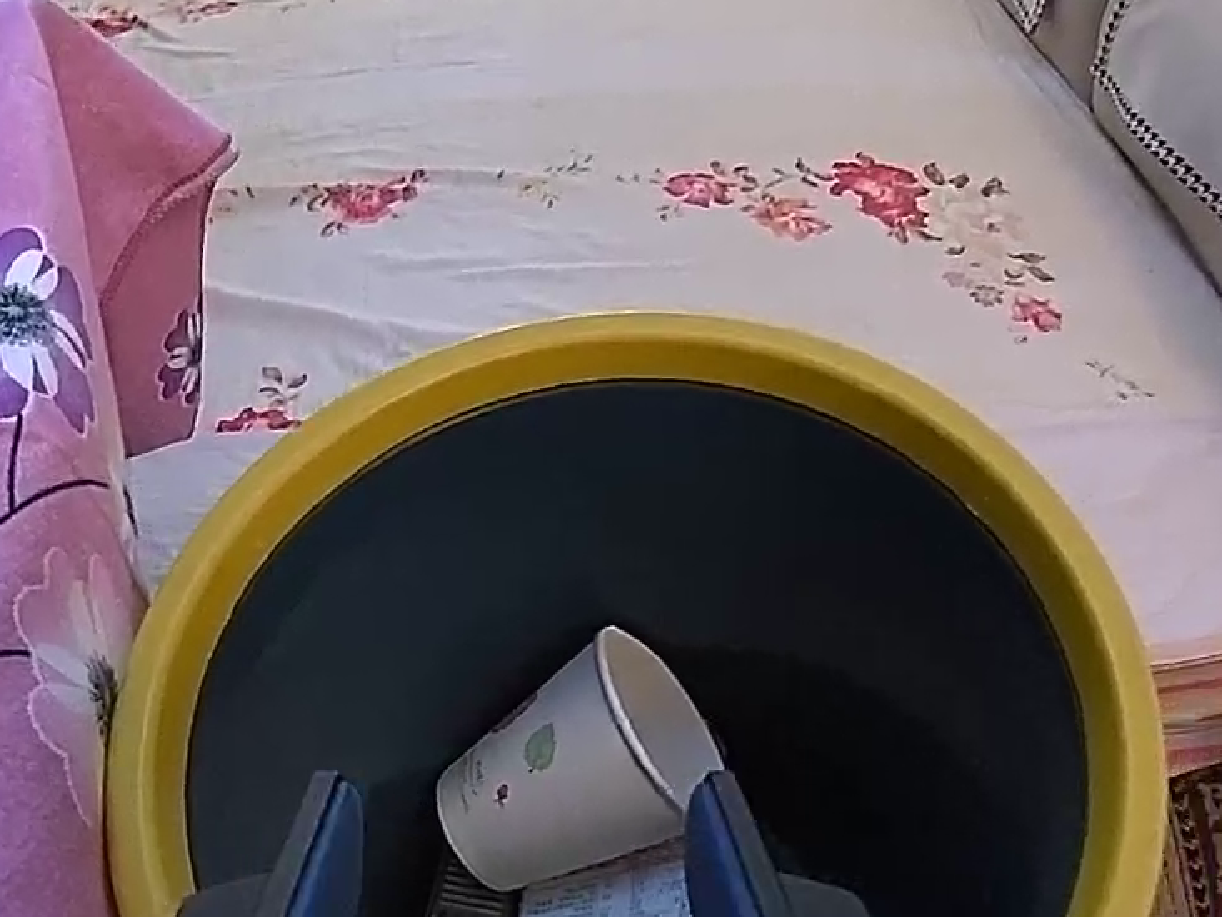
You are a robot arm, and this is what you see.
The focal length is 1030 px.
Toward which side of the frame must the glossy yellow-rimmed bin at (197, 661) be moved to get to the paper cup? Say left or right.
Right.
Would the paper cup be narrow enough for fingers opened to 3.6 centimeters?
No.
